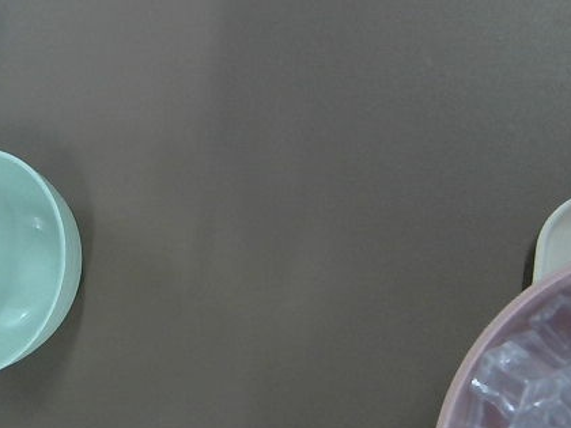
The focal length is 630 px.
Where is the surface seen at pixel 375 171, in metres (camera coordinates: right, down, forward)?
(0.051, -0.024, 0.365)

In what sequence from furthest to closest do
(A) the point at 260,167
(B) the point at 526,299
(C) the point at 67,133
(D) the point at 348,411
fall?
(C) the point at 67,133
(A) the point at 260,167
(D) the point at 348,411
(B) the point at 526,299

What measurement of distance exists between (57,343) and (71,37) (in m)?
0.210

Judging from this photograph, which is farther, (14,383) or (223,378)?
(14,383)

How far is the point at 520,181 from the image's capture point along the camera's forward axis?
13.62 inches

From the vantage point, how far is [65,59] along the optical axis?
1.397ft

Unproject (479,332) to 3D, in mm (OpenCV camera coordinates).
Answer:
(100, 62, 339)

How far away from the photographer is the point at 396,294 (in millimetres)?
351

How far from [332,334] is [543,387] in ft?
0.393

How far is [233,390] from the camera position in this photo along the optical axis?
0.364 meters

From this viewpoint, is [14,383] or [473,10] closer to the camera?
[473,10]

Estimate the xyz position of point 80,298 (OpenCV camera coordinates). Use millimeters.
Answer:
(-131, 54, 395)

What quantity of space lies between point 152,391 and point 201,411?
0.108 ft

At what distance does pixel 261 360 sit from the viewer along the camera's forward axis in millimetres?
363

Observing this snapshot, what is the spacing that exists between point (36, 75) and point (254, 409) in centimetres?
27.2

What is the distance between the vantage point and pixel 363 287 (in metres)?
0.356

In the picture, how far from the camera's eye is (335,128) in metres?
0.374

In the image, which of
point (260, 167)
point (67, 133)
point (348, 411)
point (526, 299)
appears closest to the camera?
point (526, 299)

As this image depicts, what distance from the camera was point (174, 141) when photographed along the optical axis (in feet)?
1.303

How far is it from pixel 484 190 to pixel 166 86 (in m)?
0.205

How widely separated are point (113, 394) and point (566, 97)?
30.9 centimetres

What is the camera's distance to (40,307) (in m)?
0.392
